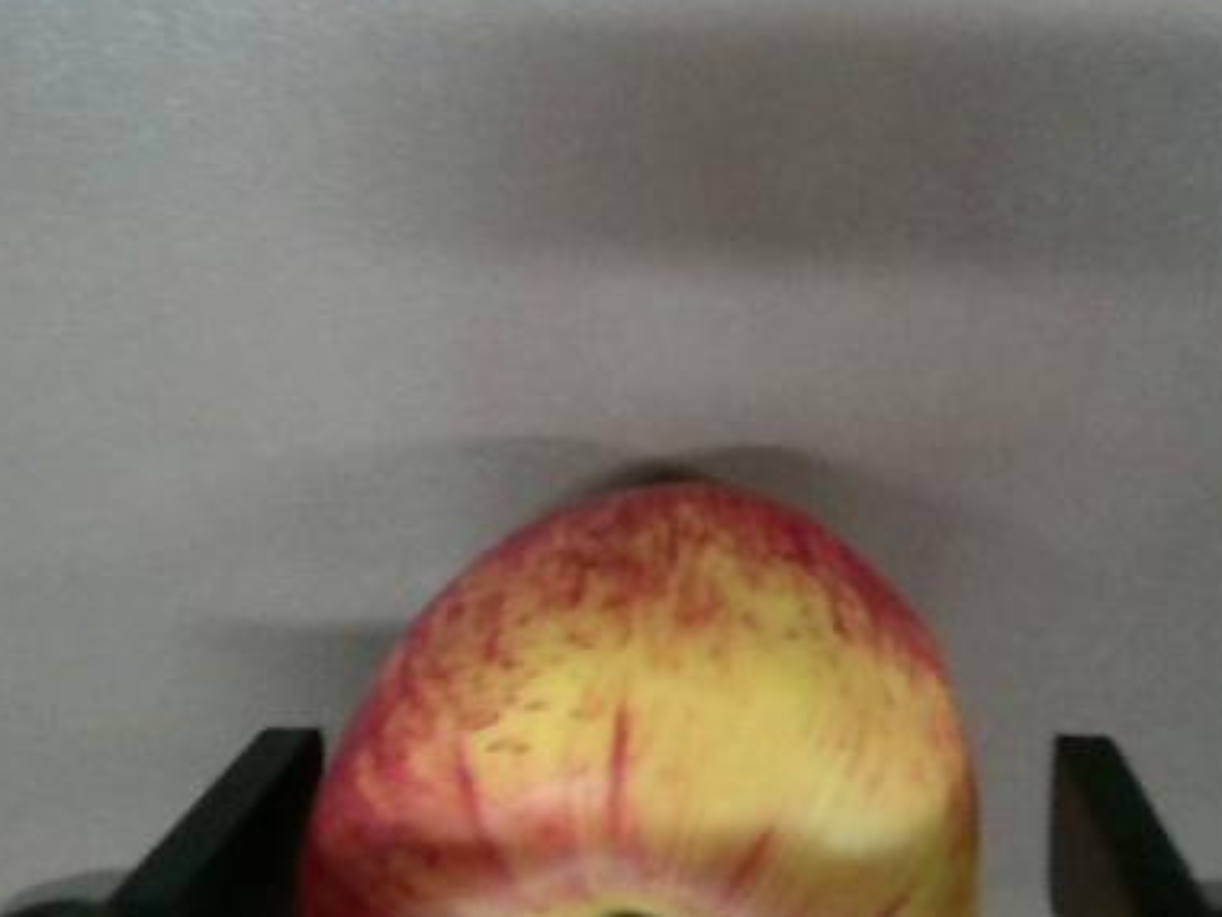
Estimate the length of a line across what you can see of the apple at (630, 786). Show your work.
Actual size ≈ 6.4 cm
Endpoints: (323, 786), (972, 786)
Apparent size = 972 − 323 = 649 px
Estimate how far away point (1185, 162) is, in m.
0.164
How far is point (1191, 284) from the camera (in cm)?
16.7
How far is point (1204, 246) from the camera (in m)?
0.166
